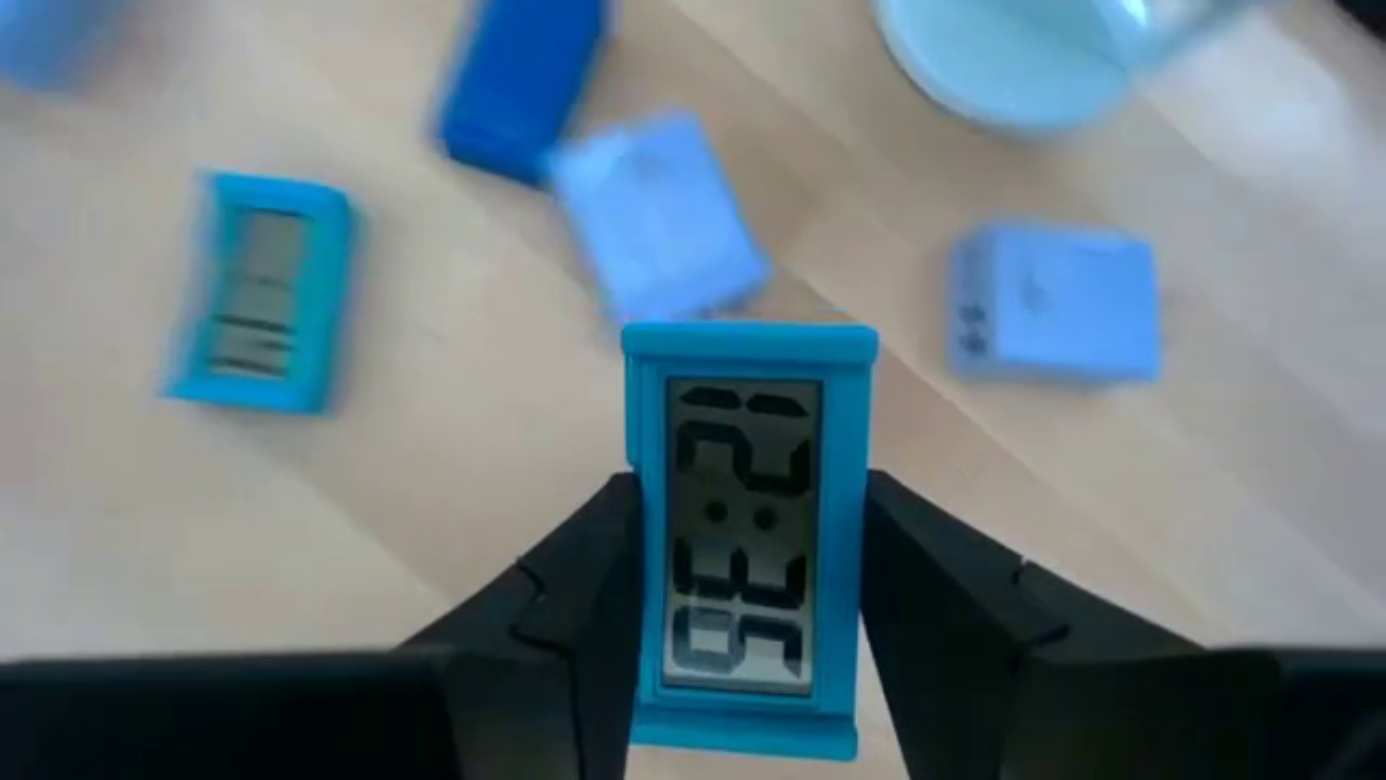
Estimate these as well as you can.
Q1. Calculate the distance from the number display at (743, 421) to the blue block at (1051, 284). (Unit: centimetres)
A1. roughly 15.5 cm

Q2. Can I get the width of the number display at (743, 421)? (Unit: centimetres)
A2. That'd be about 2.0 cm.

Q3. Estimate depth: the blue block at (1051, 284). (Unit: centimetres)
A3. 21.0 cm from the camera.

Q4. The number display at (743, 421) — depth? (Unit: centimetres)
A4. Depth: 9.8 cm.

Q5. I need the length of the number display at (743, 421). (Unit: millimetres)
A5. I'd say 44 mm.

